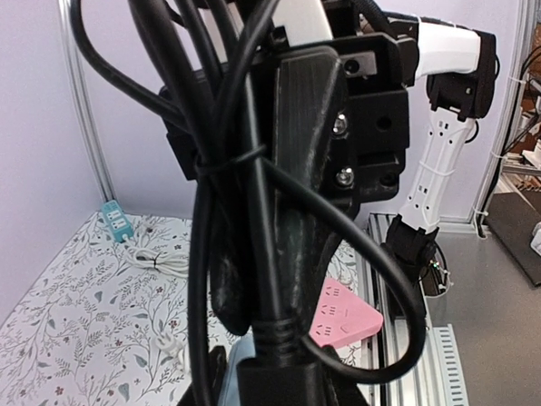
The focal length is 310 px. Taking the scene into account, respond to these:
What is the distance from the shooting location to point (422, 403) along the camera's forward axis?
35.2 cm

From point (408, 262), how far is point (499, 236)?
361mm

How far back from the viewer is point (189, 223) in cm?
74.2

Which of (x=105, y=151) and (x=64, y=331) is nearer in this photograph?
(x=64, y=331)

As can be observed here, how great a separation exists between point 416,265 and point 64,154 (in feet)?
2.692

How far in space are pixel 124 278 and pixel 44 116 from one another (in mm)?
420

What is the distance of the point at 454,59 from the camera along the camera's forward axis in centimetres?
28.3

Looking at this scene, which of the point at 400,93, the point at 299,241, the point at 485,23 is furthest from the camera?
the point at 485,23

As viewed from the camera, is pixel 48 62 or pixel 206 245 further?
pixel 48 62

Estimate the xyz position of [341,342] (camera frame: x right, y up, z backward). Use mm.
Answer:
(112, -220, -445)

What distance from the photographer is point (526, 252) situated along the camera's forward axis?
1.864 feet

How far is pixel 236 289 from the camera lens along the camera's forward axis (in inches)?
2.49

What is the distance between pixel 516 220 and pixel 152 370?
930mm

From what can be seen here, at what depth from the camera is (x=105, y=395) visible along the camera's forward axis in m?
0.372

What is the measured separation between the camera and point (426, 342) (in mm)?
440

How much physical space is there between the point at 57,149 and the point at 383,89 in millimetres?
772

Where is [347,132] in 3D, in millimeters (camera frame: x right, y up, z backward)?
(25, 23, -97)

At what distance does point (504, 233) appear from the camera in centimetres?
62.9

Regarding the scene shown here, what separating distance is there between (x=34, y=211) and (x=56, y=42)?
1.342 ft

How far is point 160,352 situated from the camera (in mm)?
448

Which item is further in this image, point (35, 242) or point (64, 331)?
point (35, 242)

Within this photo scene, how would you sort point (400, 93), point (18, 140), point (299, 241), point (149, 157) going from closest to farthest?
point (299, 241) < point (400, 93) < point (18, 140) < point (149, 157)

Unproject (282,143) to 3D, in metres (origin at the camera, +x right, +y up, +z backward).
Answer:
(0.003, 0.014, -0.074)
